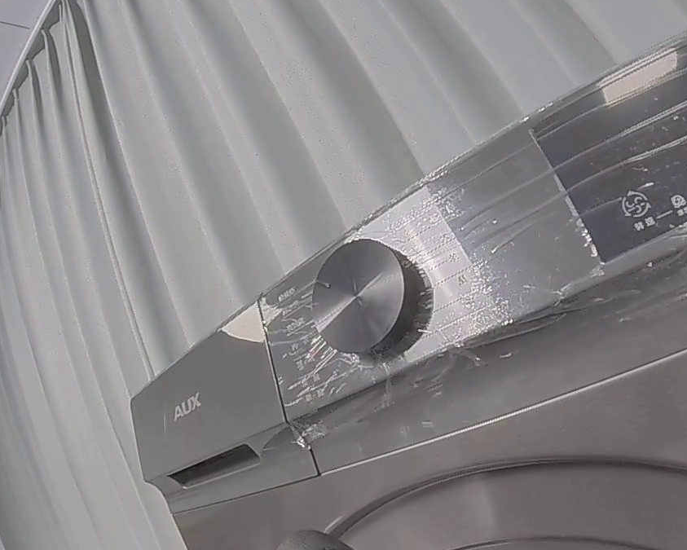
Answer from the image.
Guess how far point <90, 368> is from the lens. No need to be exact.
134 cm
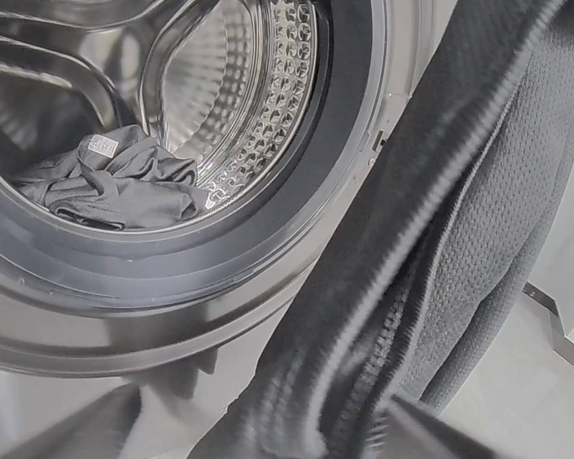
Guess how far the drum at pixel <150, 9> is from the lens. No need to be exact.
32 cm
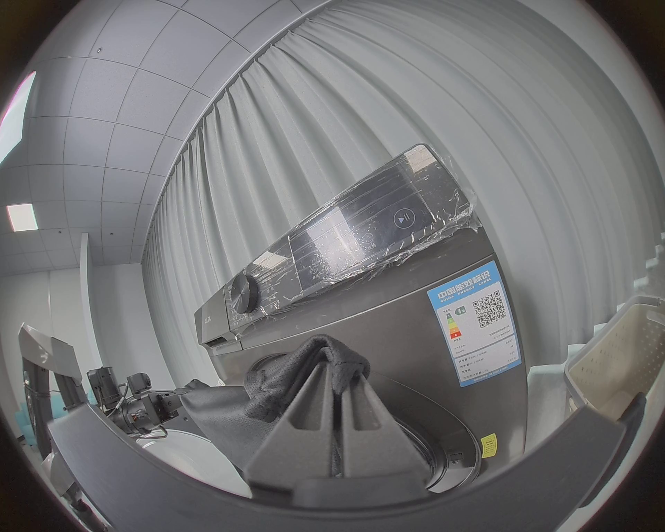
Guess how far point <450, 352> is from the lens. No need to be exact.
14 cm
